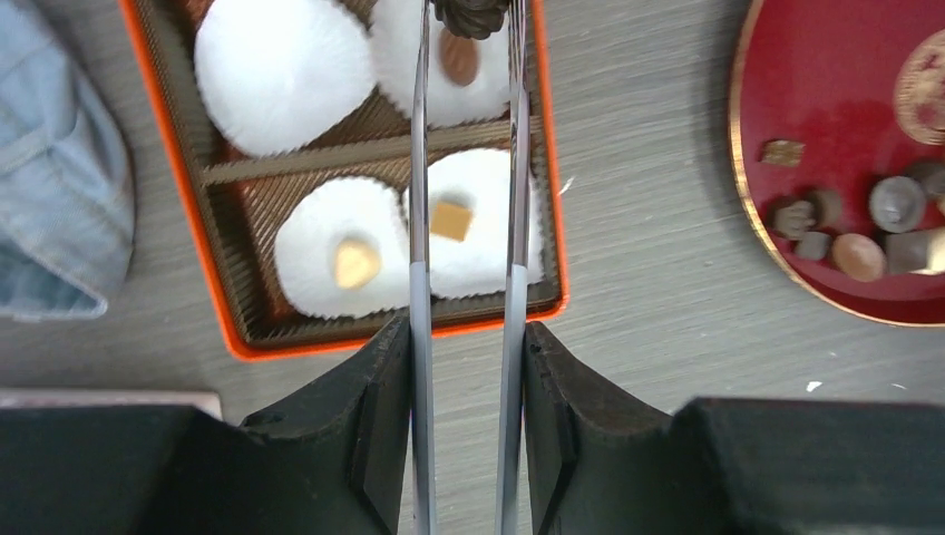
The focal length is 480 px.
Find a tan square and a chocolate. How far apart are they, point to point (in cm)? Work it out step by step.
Tan square: pixel (450, 220), depth ~ 29.8 cm
Chocolate: pixel (897, 197), depth ~ 29.8 cm
Offset in the image plane ~ 28.0 cm
Depth offset = 29.8 - 29.8 = 0.0 cm
Total distance = sqrt(offset in the image plane**2 + depth offset**2) = sqrt(28.0**2 + 0.0**2) = 28.0 cm
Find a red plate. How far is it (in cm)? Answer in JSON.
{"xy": [835, 55], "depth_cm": 29.3}
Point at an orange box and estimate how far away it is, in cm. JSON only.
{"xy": [207, 186], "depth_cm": 26.6}
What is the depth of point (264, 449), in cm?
4.5
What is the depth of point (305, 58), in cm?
26.9
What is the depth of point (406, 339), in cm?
12.8
